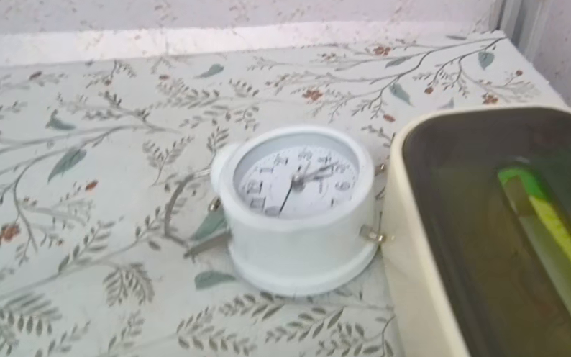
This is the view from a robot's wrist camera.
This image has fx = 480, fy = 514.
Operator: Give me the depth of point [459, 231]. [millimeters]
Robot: Along the camera's viewing axis, point [459, 231] is 195 mm out.
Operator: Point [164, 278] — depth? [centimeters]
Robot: Point [164, 278] lies at roughly 27 cm from the camera.
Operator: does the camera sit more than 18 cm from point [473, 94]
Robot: Yes
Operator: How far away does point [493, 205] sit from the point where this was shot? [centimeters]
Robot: In camera coordinates, point [493, 205] has a depth of 21 cm.
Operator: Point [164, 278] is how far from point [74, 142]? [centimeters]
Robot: The real-world distance between point [74, 142] and point [164, 278] is approximately 15 cm.
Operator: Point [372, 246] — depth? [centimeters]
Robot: The distance from the camera to point [372, 246] is 26 cm.
